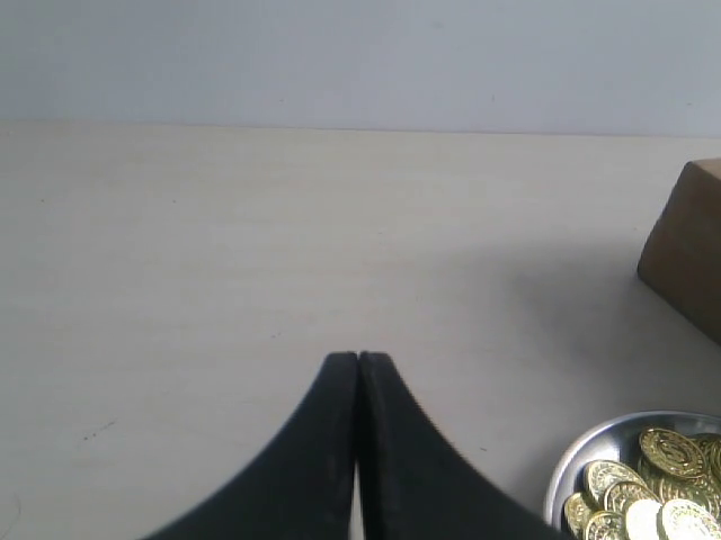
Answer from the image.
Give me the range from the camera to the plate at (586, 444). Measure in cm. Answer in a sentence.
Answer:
The z-distance from the camera to the plate at (586, 444) is 30 centimetres.
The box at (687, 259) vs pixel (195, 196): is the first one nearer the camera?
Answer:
yes
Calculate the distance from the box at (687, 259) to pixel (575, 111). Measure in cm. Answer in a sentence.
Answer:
Pixel (575, 111) lies at a distance from the box at (687, 259) of about 32 centimetres.
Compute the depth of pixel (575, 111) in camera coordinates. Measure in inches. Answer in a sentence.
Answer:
The camera sees pixel (575, 111) at a depth of 27 inches.
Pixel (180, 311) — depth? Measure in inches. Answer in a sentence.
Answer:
Looking through the camera, pixel (180, 311) is about 15 inches away.
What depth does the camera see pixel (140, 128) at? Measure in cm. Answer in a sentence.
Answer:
Pixel (140, 128) lies at roughly 63 centimetres from the camera.
